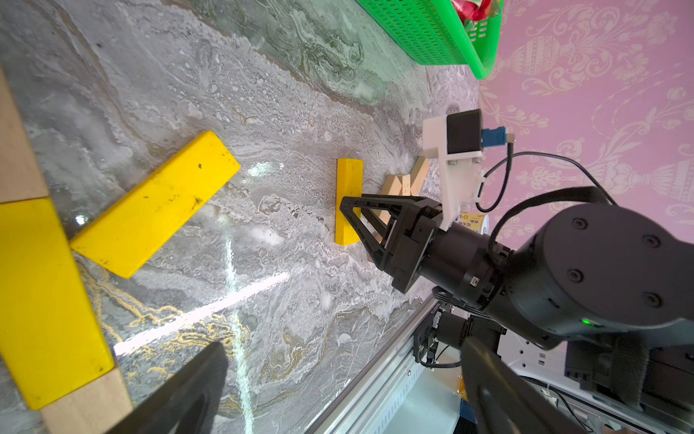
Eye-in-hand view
- How far away from the viewer does the spot at (443, 18) sit? (in millimeters) Just the number.
= 216
- Find the real distance, not the image one, between the spot at (167, 154) and the spot at (509, 267). (in millimeters) Just the number.
= 237
- Depth estimate for the spot at (317, 149), please. (in millimeters) Just the number.
= 246
